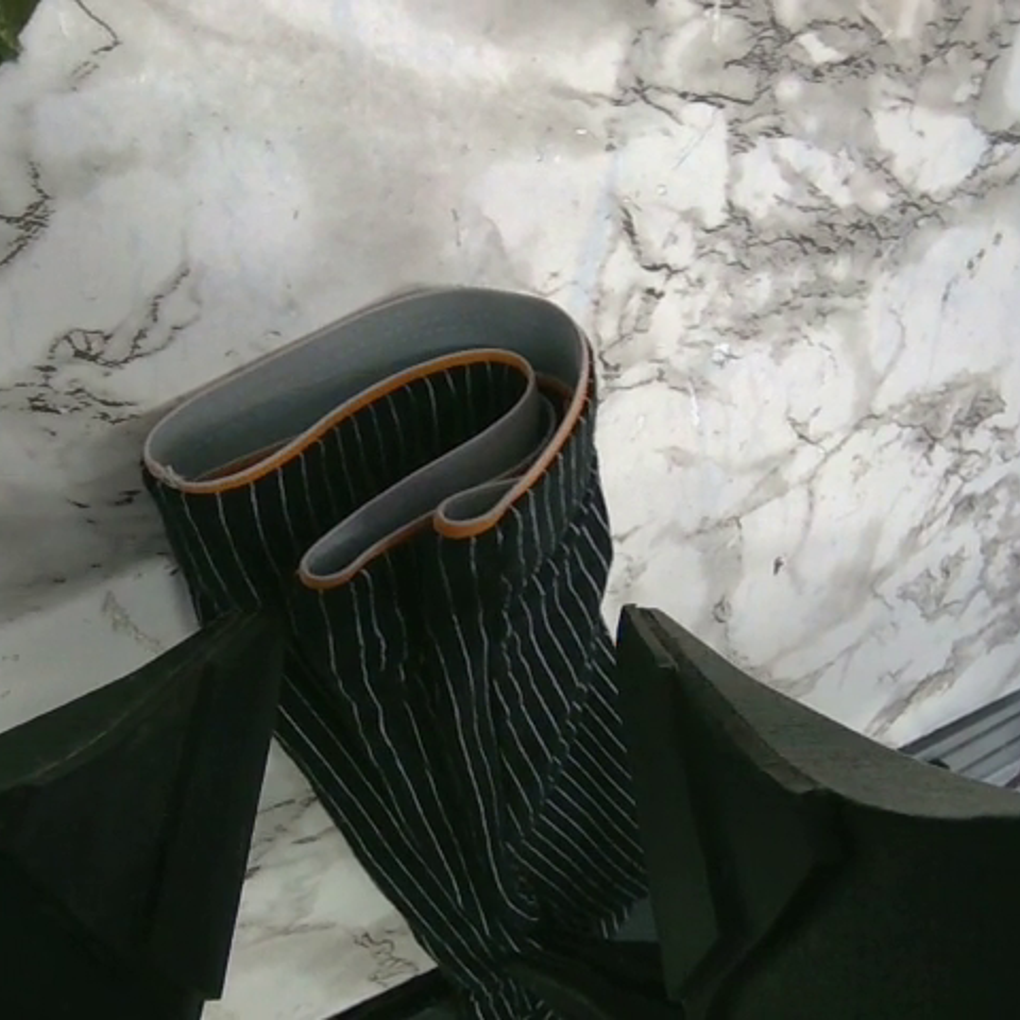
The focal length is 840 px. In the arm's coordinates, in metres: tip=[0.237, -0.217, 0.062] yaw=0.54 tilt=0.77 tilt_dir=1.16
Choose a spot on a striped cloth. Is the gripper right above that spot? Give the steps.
Striped cloth: pixel (381, 487)
Where the gripper would land: (397, 588)
Offset right in the picture ≈ 0.007 m
Offset up in the picture ≈ 0.015 m
Picture right, in the arm's axes = (cos(yaw), sin(yaw)) = (cos(0.54), sin(0.54)) = (0.858, 0.514)
Picture up, in the arm's axes = (-sin(yaw), cos(yaw)) = (-0.514, 0.858)
Move = offset right * picture right + offset up * picture up = 0.007 * (0.858, 0.514) + 0.015 * (-0.514, 0.858) = (-0.002, 0.016) m
Goal = tip + move = (0.237, -0.217) + (-0.002, 0.016) = (0.235, -0.201) m
Length of the move = sqrt((-0.002)^2 + 0.016^2) = 0.016 m
Lined up (within 0.02 m)? 0.016 < 0.02, so yes
